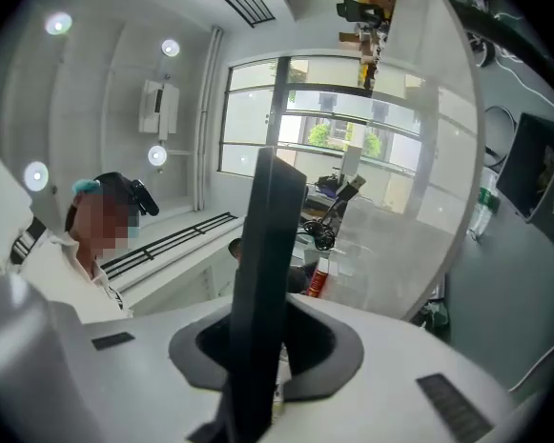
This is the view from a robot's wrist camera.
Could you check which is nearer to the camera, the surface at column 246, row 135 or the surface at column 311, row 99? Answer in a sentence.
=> Of the surface at column 311, row 99 and the surface at column 246, row 135, the one nearer the lens is the surface at column 311, row 99.
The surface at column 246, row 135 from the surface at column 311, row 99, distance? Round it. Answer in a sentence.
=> From the surface at column 246, row 135 to the surface at column 311, row 99 it is 1.8 metres.
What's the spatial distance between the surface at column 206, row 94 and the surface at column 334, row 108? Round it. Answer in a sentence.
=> Measured in 3D, the distance from the surface at column 206, row 94 to the surface at column 334, row 108 is 3.3 metres.
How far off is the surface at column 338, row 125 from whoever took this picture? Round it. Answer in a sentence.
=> Looking through the camera, the surface at column 338, row 125 is about 2.7 metres away.
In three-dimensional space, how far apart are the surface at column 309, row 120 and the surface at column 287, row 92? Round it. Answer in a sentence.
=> As the crow flies, the surface at column 309, row 120 to the surface at column 287, row 92 is 0.9 metres.
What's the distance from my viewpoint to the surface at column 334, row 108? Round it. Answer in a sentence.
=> The surface at column 334, row 108 lies at roughly 2.6 metres from the camera.
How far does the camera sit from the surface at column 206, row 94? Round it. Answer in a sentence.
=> In camera coordinates, the surface at column 206, row 94 has a depth of 2.9 metres.
